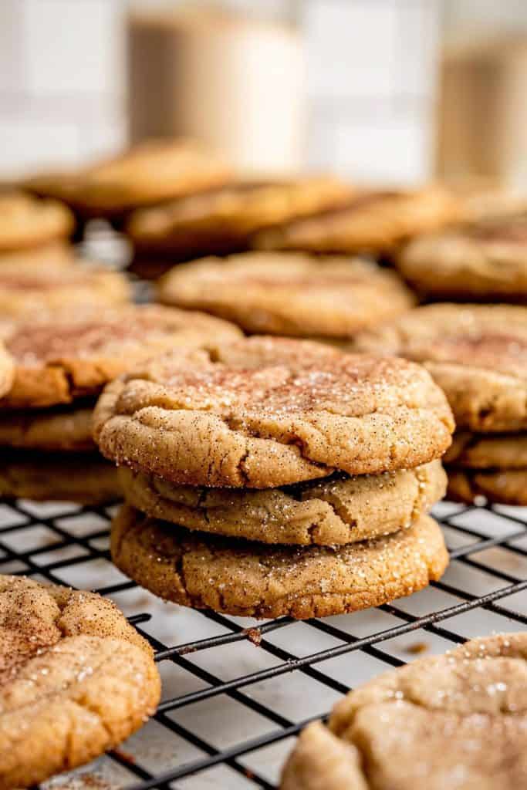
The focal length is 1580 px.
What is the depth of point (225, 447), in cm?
35.6
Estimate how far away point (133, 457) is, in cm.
36.7
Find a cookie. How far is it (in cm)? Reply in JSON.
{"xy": [270, 416], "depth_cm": 36.4}
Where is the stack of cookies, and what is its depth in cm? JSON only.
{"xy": [277, 475], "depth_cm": 35.5}
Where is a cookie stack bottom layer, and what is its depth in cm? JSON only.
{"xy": [275, 568], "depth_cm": 37.1}
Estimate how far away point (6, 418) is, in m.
0.443
